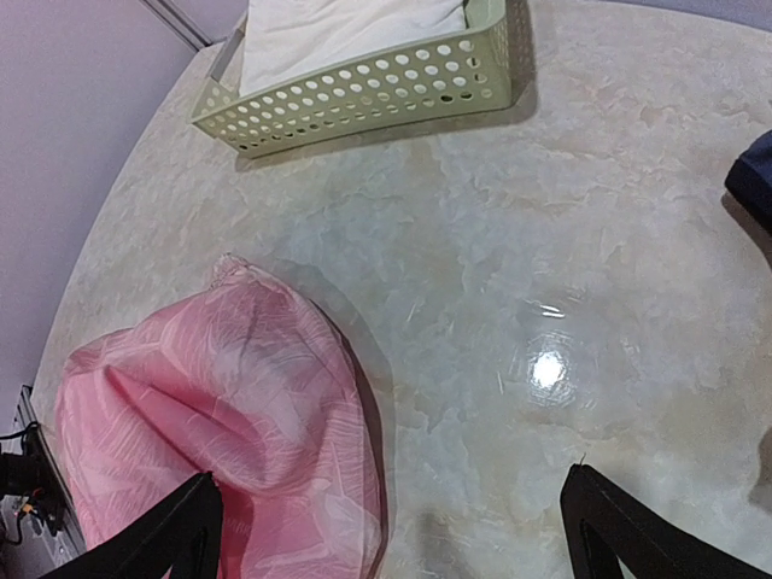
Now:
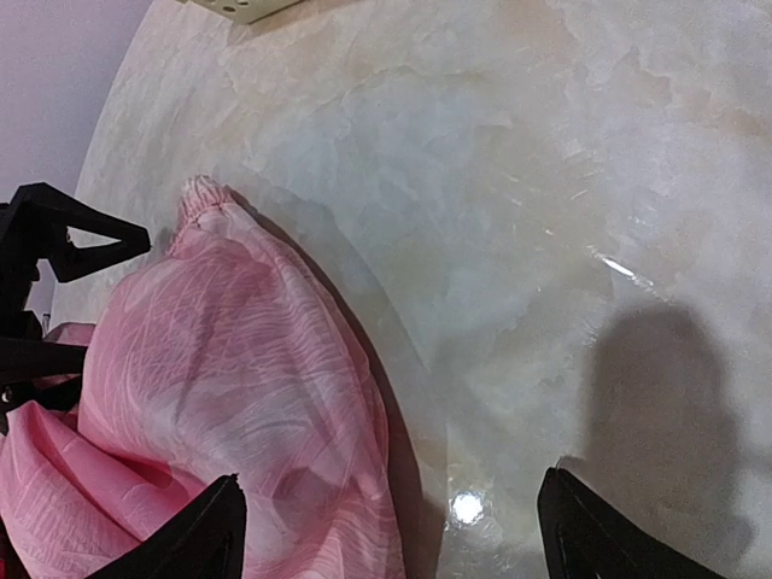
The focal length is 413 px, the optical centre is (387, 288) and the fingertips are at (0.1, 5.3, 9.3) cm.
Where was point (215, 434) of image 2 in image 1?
[264, 361]
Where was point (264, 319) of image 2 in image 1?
[284, 317]
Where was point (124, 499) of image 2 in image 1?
[187, 424]
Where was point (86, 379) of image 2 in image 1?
[166, 343]
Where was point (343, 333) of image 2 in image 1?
[332, 325]
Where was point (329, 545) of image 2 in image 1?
[331, 429]
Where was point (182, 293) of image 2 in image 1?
[242, 297]
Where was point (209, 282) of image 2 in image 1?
[256, 294]
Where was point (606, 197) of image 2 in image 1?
[457, 247]
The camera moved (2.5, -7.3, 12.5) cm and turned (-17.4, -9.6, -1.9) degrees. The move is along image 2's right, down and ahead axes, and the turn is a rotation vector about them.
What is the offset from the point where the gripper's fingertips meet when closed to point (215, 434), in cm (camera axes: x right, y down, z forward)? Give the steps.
Match in image 1: (264, 361)
Lens distortion: large, but it mostly cancels out here
Without the rotation = (264, 361) rotated by (17.4, 9.6, 1.9) degrees = (337, 231)
Parallax in y = 231 - 434 = -203 px
Pixels from centre = 231 - 288 = -57 px
Depth = (focal length · move down - pixels from centre · move ahead) / parallax = (413 · (-7.3) - (-57) · 12.5) / (-203) = (-3014.9 - (-712.5)) / (-203) = -2302.4 / (-203) = 11.3 cm
Right of the camera ≈ -5.3 cm
Down from the camera ≈ 4.5 cm
From the fingertips = (right, down, depth) - fingertips = (-5.3, 4.5, 11.3) - (0.1, 5.3, 9.3) = (-5.4, -0.8, 2.0) cm
Would the fingertips close on that exact spot? no
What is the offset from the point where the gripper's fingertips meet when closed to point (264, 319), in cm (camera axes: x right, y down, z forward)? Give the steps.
Match in image 1: (284, 317)
Lens distortion: small
Without the rotation = (284, 317) rotated by (17.4, 9.6, 1.9) degrees = (355, 188)
Parallax in y = 188 - 319 = -131 px
Pixels from centre = 188 - 288 = -100 px
Depth = (focal length · move down - pixels from centre · move ahead) / parallax = (413 · (-7.3) - (-100) · 12.5) / (-131) = (-3014.9 - (-1250)) / (-131) = -1764.9 / (-131) = 13.5 cm
Right of the camera = (x - centre x) · depth / focal length = (264 - 387) · 13.5 / 413 = -4.0 cm
Down from the camera = (y - centre y) · depth / focal length = (319 - 288) · 13.5 / 413 = 1.0 cm
From the fingertips = (right, down, depth) - fingertips = (-4.0, 1.0, 13.5) - (0.1, 5.3, 9.3) = (-4.1, -4.3, 4.2) cm
Would the fingertips close on that exact spot? no
